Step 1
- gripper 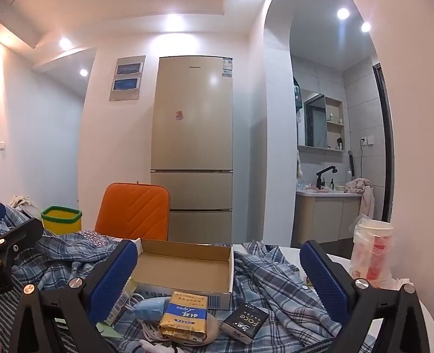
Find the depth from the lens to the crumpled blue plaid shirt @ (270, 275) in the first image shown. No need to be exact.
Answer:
It's 332 millimetres away.
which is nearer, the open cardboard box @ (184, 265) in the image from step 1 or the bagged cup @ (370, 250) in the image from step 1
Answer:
Looks like the bagged cup.
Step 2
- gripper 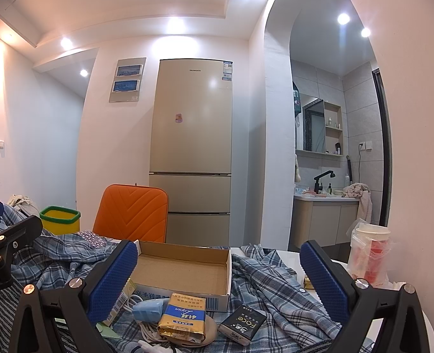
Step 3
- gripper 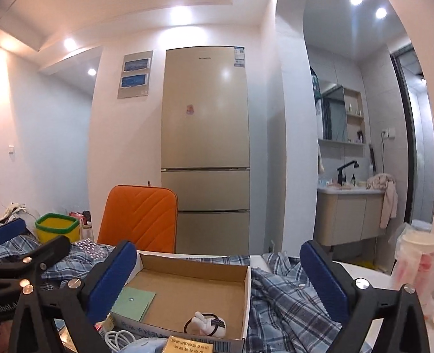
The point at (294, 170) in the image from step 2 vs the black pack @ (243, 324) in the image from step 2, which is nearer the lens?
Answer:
The black pack @ (243, 324) in the image from step 2.
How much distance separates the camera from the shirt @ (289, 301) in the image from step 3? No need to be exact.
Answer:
About 242 millimetres from the camera.
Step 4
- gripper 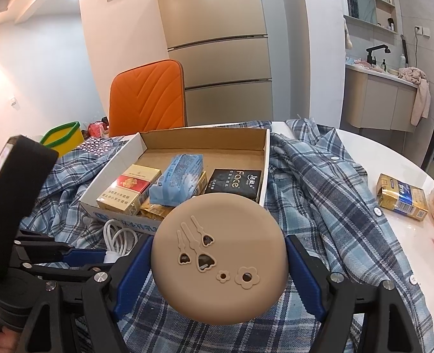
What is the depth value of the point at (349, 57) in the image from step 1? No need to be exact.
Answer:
Maybe 1515 millimetres.
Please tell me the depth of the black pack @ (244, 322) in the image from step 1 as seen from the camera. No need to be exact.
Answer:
That's 210 millimetres.
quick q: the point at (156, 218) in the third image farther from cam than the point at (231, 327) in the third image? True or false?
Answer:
True
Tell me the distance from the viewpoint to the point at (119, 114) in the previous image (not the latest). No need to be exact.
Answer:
Roughly 1594 millimetres.
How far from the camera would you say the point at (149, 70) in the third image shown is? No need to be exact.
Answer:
1579 millimetres or so.
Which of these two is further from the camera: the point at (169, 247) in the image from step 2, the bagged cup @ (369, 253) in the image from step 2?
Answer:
My answer is the point at (169, 247) in the image from step 2.
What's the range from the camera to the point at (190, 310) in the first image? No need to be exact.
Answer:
About 214 millimetres.
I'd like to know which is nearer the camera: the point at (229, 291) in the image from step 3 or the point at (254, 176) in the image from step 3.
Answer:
It's the point at (229, 291) in the image from step 3.
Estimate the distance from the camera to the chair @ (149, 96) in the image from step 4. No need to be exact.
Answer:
About 513 millimetres.
